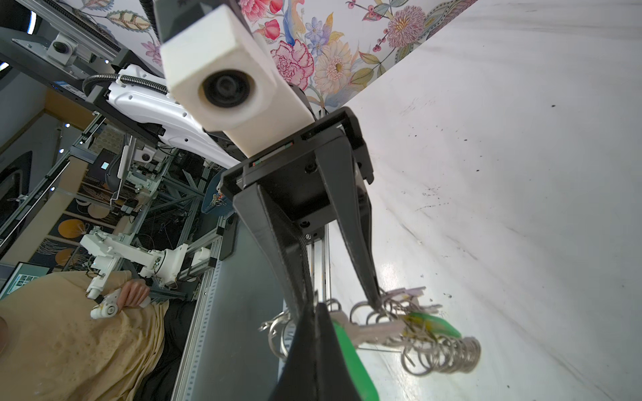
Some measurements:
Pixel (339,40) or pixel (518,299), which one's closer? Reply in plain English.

Pixel (518,299), I think.

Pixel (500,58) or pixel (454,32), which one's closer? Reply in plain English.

Pixel (500,58), I think.

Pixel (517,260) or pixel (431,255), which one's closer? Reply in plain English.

Pixel (517,260), I think.

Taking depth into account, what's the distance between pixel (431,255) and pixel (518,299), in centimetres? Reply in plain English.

Looks like 9.7 cm.

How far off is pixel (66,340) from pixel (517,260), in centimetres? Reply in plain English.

roughly 114.6 cm

